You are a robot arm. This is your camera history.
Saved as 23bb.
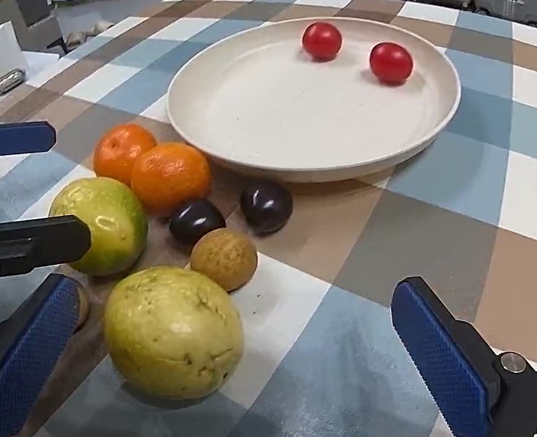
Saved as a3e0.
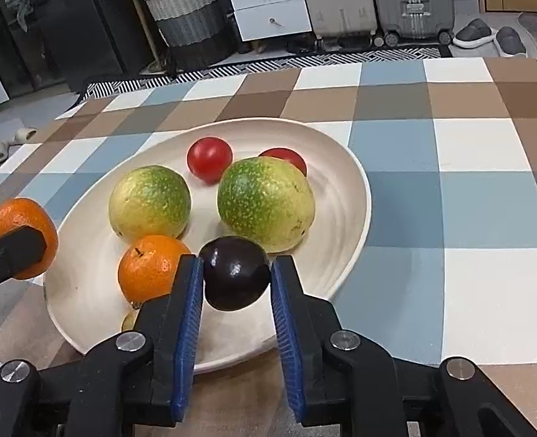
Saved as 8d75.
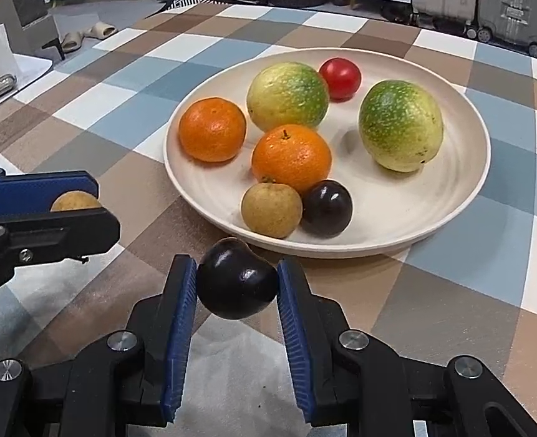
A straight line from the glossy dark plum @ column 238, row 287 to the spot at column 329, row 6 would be 203.0 cm long.
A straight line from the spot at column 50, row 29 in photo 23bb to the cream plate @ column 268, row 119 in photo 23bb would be 185.3 cm long.
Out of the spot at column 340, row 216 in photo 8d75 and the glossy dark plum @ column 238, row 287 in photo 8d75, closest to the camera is the glossy dark plum @ column 238, row 287 in photo 8d75.
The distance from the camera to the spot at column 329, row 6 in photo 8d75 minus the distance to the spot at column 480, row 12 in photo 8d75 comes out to 43.8 cm.
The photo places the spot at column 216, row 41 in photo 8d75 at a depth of 39.6 cm.
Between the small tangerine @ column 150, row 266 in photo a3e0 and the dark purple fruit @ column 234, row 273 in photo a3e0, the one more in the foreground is the dark purple fruit.
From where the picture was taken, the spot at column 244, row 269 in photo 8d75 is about 12.0 cm away.
